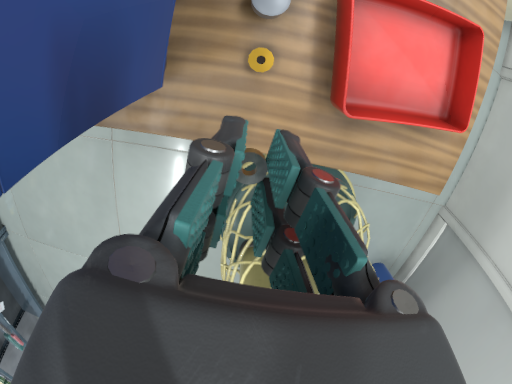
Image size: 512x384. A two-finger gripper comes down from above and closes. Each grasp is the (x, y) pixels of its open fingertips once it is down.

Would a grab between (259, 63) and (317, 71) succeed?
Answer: No

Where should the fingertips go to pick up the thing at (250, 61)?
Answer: [[246, 78], [274, 41]]

